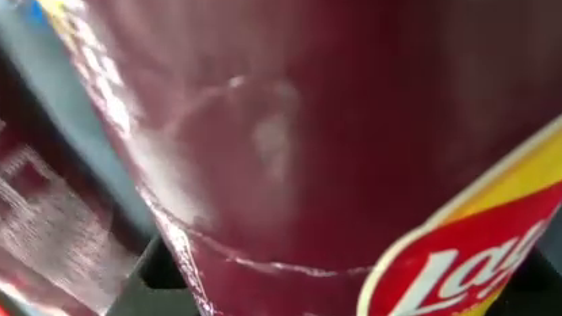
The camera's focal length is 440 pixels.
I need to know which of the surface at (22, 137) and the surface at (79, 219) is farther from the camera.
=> the surface at (79, 219)
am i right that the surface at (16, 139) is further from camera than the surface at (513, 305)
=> yes
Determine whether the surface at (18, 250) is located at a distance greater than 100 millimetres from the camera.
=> yes
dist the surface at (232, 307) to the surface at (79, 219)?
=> around 160 millimetres
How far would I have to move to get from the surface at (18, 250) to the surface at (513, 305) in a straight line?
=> around 189 millimetres
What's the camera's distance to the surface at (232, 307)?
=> around 66 millimetres
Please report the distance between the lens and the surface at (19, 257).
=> around 189 millimetres
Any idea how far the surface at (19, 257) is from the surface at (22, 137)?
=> around 57 millimetres
